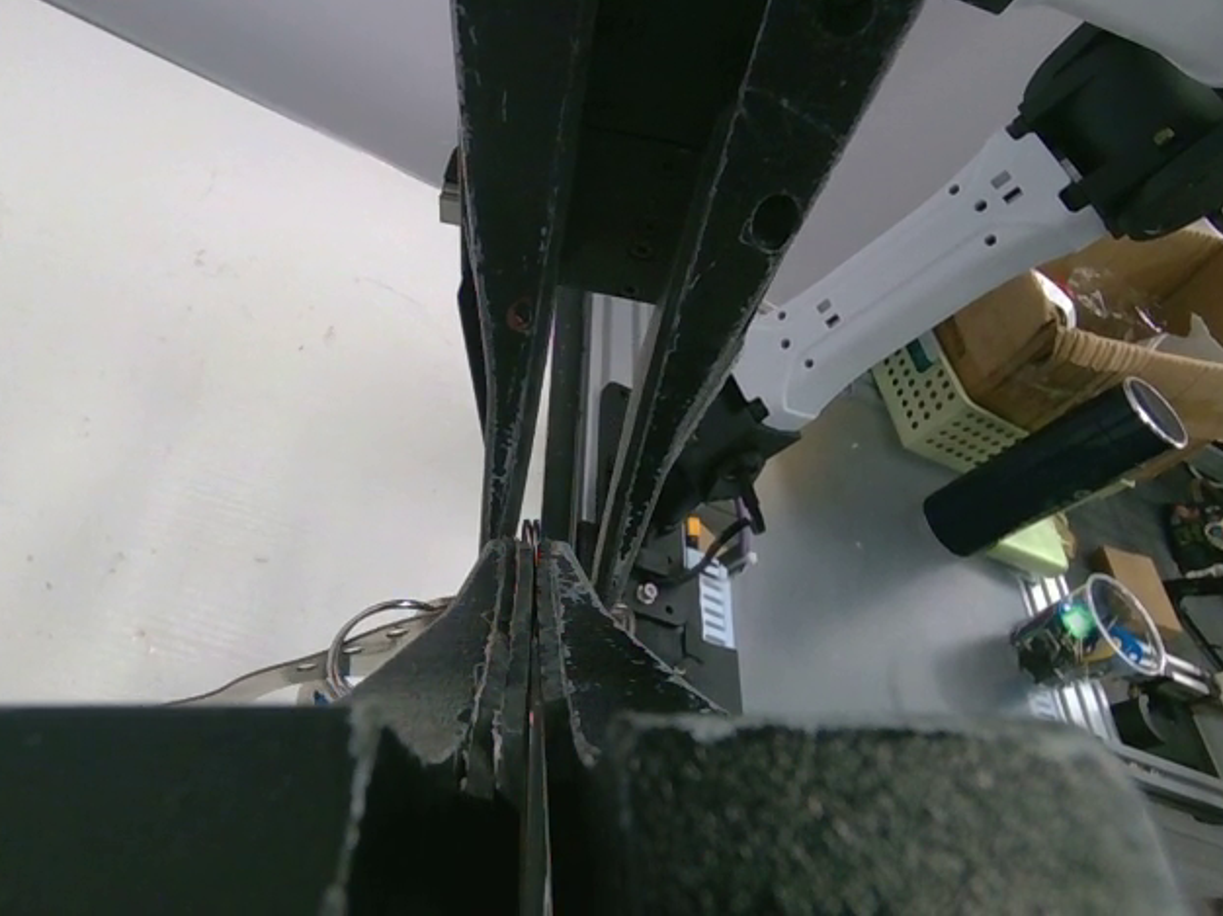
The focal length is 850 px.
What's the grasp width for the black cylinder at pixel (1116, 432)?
Close to 7.1 cm.
